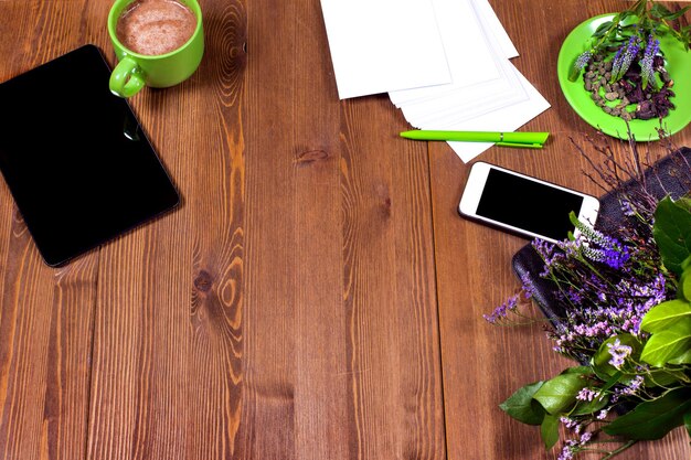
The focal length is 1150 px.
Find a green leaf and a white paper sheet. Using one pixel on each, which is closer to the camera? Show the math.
Green leaf: at (560, 393), depth ≈ 94.6 cm
White paper sheet: at (499, 121), depth ≈ 112.4 cm
Depths: 94.6 < 112.4
Closer: green leaf
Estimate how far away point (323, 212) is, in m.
1.10
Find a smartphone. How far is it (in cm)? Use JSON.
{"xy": [523, 203], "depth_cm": 108.8}
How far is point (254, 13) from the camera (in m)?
1.16
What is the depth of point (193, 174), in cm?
110.5
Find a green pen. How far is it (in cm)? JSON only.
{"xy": [482, 137], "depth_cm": 111.0}
